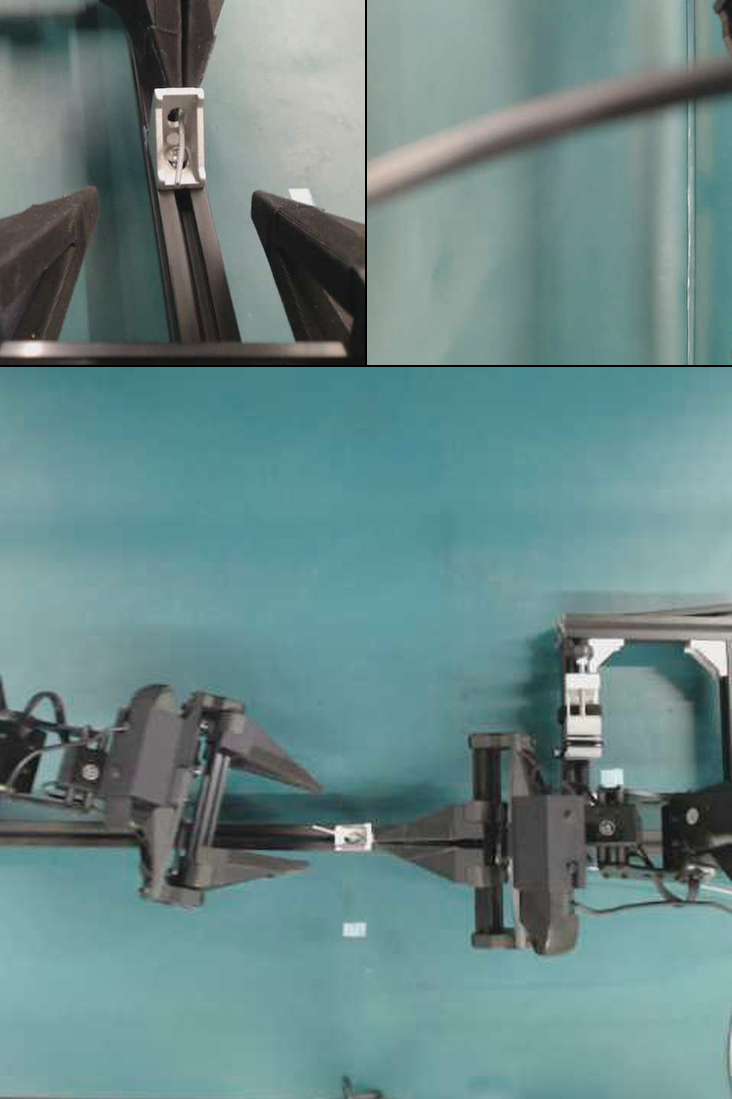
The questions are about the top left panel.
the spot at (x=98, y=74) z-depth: 0.28 m
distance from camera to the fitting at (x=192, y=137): 0.19 m
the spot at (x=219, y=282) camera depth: 0.16 m
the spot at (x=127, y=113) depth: 0.26 m
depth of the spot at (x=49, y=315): 0.12 m
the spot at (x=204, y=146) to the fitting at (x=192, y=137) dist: 0.06 m
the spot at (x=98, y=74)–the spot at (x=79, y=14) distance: 0.06 m
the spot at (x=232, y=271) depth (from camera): 0.21 m
